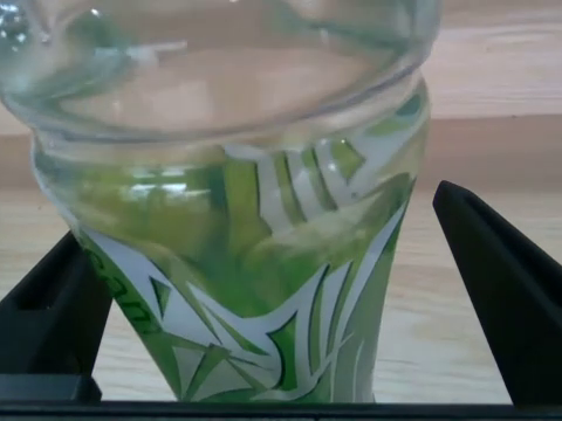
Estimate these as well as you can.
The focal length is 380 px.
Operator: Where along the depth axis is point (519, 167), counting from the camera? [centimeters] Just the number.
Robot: 28.8
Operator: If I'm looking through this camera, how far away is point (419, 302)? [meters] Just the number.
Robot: 0.207
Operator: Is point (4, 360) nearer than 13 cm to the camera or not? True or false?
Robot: true
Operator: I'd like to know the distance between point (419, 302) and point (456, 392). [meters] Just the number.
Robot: 0.048
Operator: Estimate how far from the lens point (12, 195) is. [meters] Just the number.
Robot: 0.345
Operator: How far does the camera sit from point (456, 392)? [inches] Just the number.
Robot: 6.6
